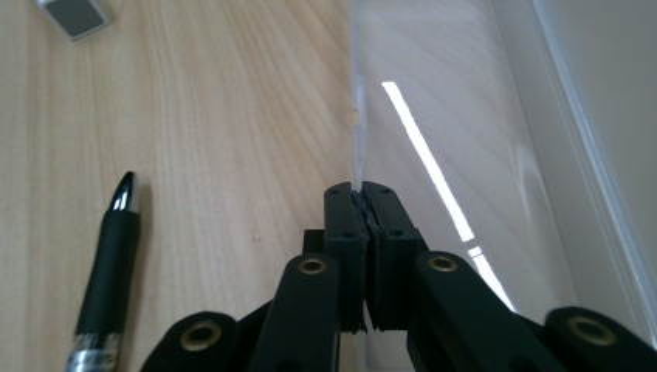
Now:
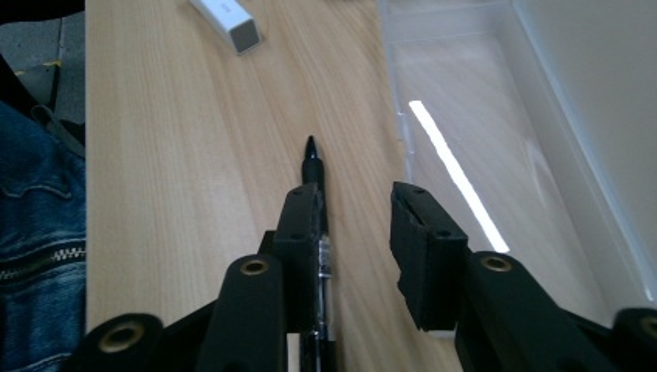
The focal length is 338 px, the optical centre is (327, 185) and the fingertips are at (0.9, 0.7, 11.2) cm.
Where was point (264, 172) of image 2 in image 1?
[62, 221]
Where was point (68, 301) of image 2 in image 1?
out of view
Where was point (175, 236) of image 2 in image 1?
out of view
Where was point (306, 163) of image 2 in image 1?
[107, 217]
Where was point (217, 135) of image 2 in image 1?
[12, 158]
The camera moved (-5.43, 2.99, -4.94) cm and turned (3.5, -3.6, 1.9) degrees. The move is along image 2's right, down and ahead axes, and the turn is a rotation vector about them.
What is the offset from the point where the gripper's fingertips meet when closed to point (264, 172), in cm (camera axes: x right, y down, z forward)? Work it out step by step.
Match in image 1: (62, 221)
Lens distortion: small
Without the rotation = (62, 221) rotated by (-3.5, 3.6, -1.9) degrees = (94, 248)
Shift in x = 94 − 264 = -170 px
Pixels from centre = 94 − 327 = -233 px
Depth = (focal length × move right − pixels from centre × move ahead) ÷ shift = (338 × (-5.43) − (-233) × (-4.94)) ÷ (-170) = (-1835.34 − 1151.02) ÷ (-170) = -2986.36 ÷ (-170) = 17.6 cm
Right of the camera = (x − centre x) × depth ÷ focal length = (264 − 327) × 17.6 ÷ 338 = -3.3 cm
Down from the camera = (y − centre y) × depth ÷ focal length = (172 − 185) × 17.6 ÷ 338 = -0.7 cm
Offset = (right, down, depth) − fingertips = (-3.3, -0.7, 17.6) − (0.9, 0.7, 11.2) = (-4.2, -1.4, 6.4) cm
Between the fingers? no
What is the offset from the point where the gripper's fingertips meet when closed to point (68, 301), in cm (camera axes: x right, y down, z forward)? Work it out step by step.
Match in image 1: out of view, so can't triangulate
Depth ≈ 17.3 cm
Right of the camera ≈ -13.4 cm
Down from the camera ≈ 6.0 cm
Offset = (right, down, depth) − fingertips = (-13.4, 6.0, 17.3) − (0.9, 0.7, 11.2) = (-14.3, 5.3, 6.1) cm
Between the fingers? no
